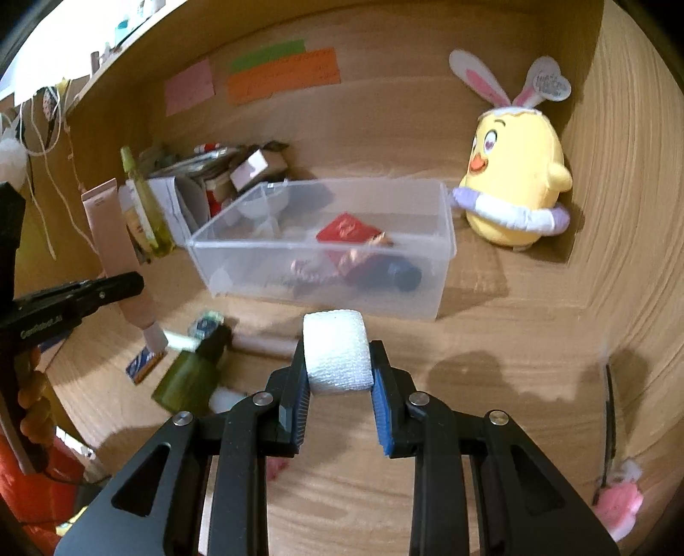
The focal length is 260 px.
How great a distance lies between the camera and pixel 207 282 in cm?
28.5

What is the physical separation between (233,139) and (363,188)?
0.984 ft

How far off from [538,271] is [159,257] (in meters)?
0.60

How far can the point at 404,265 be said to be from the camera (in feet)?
0.63

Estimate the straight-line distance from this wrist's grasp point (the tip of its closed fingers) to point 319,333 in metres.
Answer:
0.03

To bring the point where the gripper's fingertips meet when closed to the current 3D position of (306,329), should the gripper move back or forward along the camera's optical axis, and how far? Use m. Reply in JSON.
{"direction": "back", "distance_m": 0.022}

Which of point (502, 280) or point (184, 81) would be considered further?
point (184, 81)

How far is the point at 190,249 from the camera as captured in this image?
9.85 inches

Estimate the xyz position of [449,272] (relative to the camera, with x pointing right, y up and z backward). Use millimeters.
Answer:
(124, 13, -272)

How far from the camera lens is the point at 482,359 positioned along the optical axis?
0.603ft

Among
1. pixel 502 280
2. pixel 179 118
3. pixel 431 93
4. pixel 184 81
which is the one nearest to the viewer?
pixel 502 280

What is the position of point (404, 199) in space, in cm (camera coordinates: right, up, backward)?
(8.5, 10.7, -31.4)

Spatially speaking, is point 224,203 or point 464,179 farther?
point 224,203

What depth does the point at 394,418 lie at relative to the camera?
7.0 centimetres

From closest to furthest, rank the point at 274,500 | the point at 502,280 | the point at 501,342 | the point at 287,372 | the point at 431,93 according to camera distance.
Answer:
the point at 287,372
the point at 274,500
the point at 501,342
the point at 502,280
the point at 431,93

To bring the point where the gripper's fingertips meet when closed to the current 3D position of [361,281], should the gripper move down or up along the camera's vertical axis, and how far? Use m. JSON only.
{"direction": "up", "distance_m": 0.039}

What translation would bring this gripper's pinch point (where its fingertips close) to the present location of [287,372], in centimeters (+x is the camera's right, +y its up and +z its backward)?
(-2.0, 0.2, 3.2)

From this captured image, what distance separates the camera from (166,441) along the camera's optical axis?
5.2 cm

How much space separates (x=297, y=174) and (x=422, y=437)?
1.523ft

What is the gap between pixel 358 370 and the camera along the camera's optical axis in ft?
0.31

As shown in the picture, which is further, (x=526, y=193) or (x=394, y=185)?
(x=394, y=185)

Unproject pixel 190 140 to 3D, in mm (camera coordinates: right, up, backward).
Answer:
(-314, 306, -440)

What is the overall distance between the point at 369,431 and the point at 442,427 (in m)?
0.11

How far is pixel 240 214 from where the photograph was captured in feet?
1.06

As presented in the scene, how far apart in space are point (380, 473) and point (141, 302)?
21.1cm

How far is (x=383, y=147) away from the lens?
377mm

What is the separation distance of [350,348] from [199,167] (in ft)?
1.23
